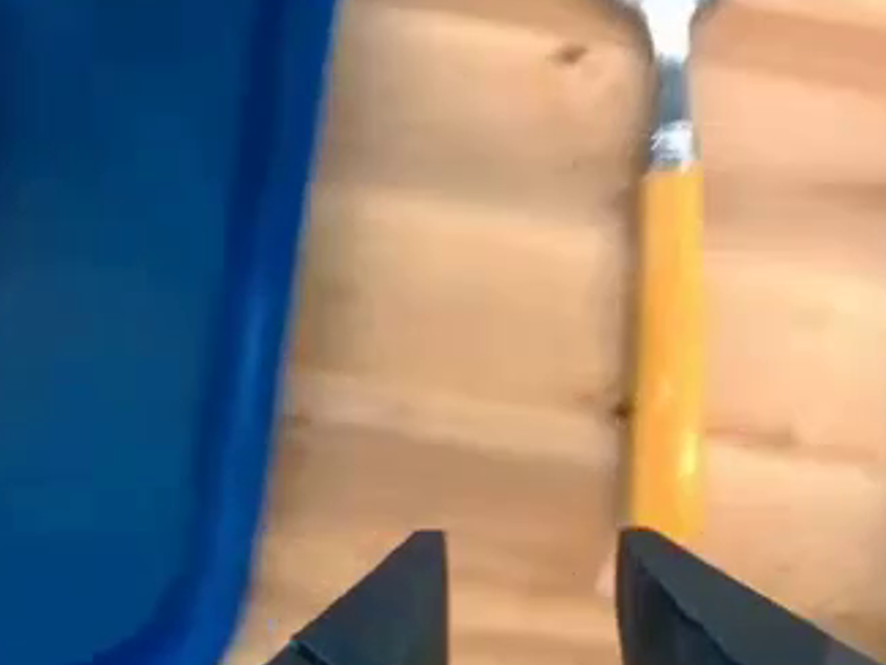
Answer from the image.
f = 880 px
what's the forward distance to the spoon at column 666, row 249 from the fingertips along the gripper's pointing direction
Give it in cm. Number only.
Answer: 12.1
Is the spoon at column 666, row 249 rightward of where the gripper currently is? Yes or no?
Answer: yes
